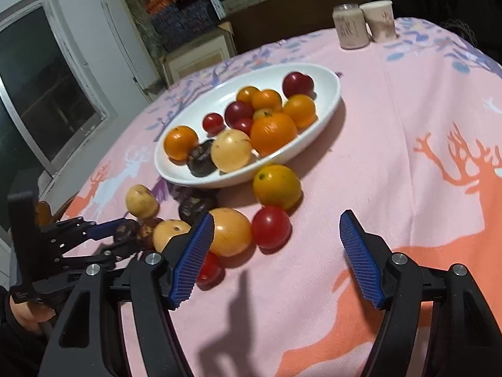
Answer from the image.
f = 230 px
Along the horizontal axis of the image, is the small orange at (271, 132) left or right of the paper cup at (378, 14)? left
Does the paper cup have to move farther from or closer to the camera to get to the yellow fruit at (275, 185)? closer
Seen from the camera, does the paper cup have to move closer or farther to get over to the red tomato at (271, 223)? closer
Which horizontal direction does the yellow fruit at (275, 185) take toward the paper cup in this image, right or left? right
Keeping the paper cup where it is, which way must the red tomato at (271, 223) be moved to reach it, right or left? right
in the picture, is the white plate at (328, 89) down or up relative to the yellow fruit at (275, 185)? up
